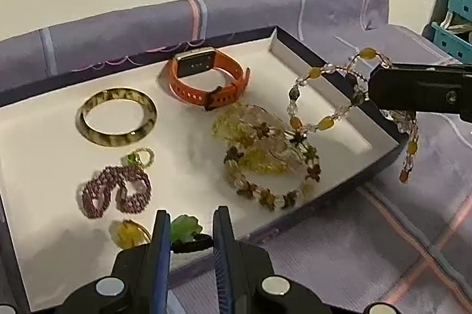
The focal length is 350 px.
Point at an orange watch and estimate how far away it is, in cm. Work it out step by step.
Position in the image: (202, 59)
Edge pixels: (169, 64), (244, 90)
Size in the image = sqrt((244 - 169)^2 + (90 - 64)^2) = 79 px
True size: about 7.0 cm
Distance from the camera = focal length * true size / size in the image = 350 * 7.0 / 79 = 31.0 cm
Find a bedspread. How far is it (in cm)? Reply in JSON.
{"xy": [468, 271], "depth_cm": 18.7}
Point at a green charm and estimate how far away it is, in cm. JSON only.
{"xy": [186, 227], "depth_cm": 13.0}
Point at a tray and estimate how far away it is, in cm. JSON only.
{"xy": [39, 160], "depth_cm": 24.4}
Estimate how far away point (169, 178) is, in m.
0.243
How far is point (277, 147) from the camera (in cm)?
25.2
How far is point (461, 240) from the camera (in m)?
0.207
